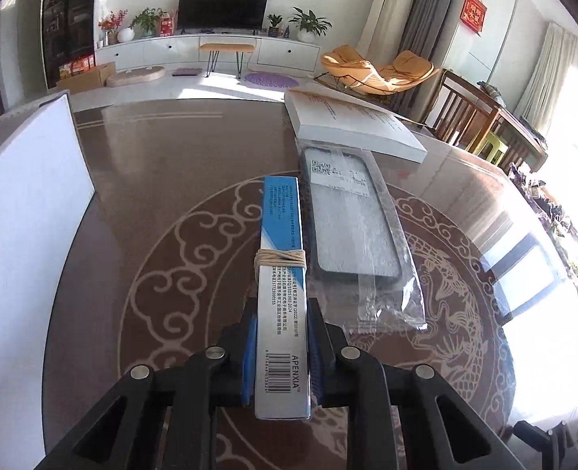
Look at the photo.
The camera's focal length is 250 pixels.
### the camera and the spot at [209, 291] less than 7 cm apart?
no

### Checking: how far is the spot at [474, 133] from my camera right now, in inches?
61.8 in, roughly.

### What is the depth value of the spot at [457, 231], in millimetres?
It's roughly 248 mm from the lens.

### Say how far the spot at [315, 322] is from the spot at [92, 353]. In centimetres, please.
I'd say 13.2 cm.

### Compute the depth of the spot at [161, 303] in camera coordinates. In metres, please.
0.133 m or so.

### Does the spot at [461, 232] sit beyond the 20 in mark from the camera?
no

